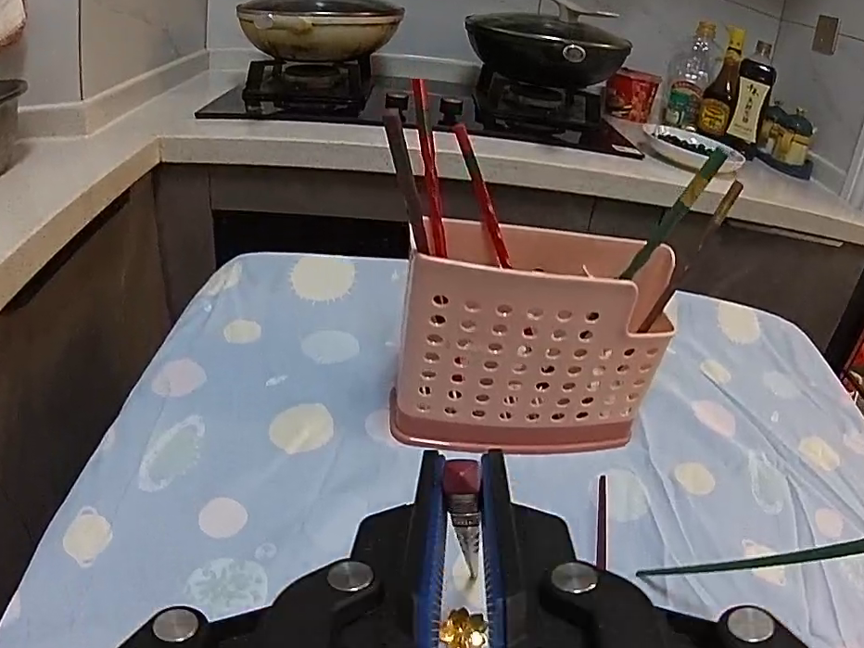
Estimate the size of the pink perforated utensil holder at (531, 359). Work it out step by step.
Physical size ≈ 16.2 cm
Edges: (522, 453), (548, 230)
Apparent size = sqrt((548 - 522)^2 + (453 - 230)^2) = 225 px
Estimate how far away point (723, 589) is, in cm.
31.8
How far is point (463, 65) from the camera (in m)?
1.271
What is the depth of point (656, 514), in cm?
37.1
